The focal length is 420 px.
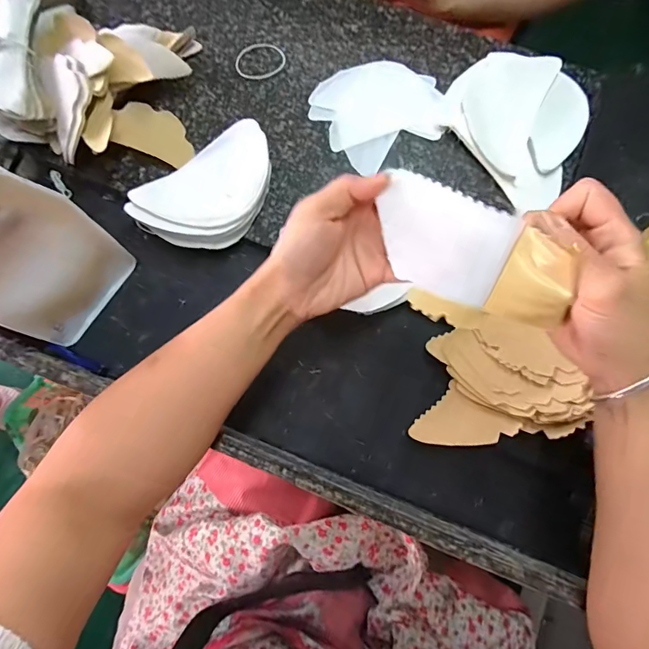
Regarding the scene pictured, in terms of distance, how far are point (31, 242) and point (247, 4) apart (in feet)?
1.24

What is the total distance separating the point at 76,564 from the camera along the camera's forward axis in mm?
259

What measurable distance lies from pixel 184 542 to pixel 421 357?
302mm

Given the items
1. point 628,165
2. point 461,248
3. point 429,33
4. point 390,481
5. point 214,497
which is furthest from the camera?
point 628,165

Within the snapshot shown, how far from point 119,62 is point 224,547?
1.593ft

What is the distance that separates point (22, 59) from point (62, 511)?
0.43 m

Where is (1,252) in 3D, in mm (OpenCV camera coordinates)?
(-248, -55, 326)

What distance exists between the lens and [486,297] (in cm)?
26.3

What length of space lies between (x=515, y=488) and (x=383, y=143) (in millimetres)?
378

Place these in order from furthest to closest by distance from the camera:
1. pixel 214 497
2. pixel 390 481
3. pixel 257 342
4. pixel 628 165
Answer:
pixel 628 165 > pixel 214 497 > pixel 390 481 > pixel 257 342

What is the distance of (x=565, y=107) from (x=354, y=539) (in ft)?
1.61

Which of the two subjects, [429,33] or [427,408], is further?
[429,33]

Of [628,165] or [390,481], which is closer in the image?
[390,481]

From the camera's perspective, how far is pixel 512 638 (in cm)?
39.7

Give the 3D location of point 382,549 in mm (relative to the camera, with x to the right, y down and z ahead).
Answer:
(54, 209, 395)

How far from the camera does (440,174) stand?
465mm

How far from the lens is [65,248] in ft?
1.24

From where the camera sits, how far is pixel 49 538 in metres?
0.26

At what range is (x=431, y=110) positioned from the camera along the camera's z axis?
1.547ft

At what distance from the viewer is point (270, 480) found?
438 mm

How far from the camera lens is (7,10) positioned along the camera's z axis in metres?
0.42

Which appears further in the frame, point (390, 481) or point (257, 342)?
point (390, 481)

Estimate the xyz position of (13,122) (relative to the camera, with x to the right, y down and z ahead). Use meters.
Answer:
(-0.314, -0.204, 0.429)
